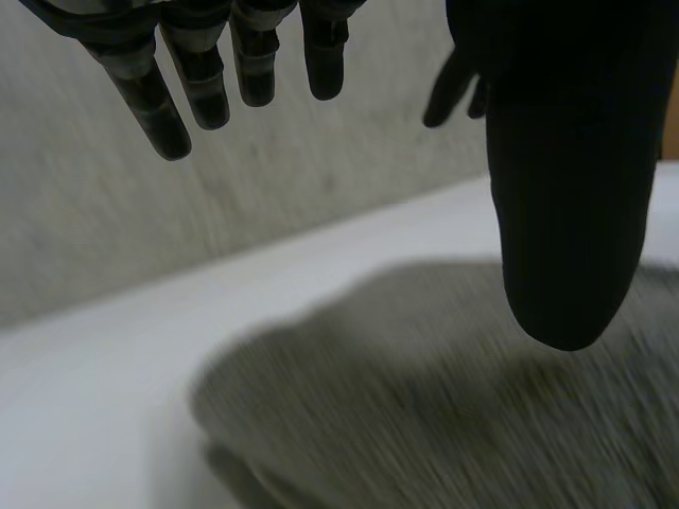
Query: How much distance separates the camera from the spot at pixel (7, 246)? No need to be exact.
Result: Depth: 53 cm.
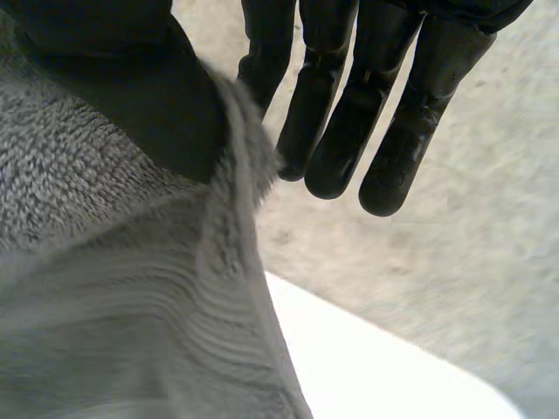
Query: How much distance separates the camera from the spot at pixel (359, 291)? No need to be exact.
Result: Depth: 62 cm.
